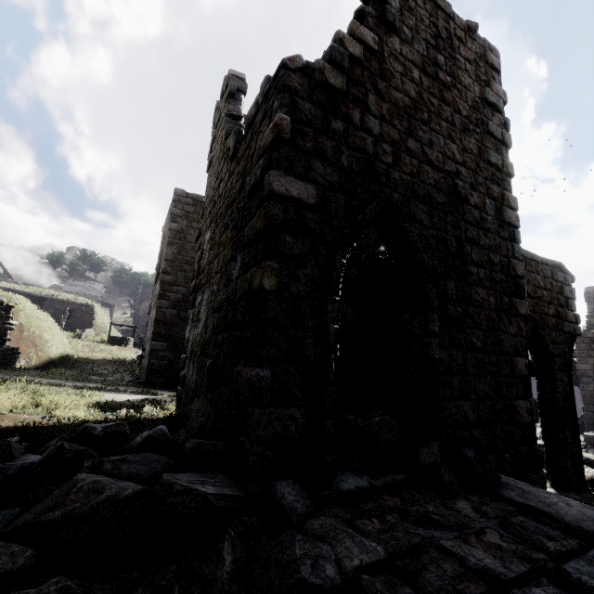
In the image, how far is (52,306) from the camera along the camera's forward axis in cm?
2638

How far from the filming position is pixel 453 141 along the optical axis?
6.05m

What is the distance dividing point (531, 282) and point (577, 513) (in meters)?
7.47

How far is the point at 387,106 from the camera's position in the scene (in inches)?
205

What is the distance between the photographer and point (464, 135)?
6301 mm

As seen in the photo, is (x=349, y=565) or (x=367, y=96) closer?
(x=349, y=565)

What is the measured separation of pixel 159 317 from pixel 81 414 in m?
8.72

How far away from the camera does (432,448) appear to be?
4273 millimetres

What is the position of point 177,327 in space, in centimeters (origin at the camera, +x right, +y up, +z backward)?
(-607, -153, -1511)

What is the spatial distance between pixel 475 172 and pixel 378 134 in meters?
2.76

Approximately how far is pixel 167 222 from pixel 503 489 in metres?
18.6

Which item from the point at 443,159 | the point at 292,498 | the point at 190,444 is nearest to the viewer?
the point at 292,498

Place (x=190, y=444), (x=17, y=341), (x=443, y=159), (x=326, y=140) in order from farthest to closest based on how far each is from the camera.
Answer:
(x=17, y=341) > (x=443, y=159) > (x=326, y=140) > (x=190, y=444)

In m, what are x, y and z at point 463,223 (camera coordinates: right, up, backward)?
(3.24, 1.43, -5.77)

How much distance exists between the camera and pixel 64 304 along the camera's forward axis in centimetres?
2675

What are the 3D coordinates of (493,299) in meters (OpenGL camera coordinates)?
(3.87, -0.05, -5.86)

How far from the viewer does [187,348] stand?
808cm

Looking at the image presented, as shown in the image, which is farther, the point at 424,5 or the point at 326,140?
the point at 424,5

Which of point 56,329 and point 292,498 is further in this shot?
point 56,329

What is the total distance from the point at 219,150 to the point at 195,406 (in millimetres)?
6656

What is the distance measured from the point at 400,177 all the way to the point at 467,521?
4809 millimetres

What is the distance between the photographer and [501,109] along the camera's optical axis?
7.21m

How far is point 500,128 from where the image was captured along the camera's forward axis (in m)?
7.16
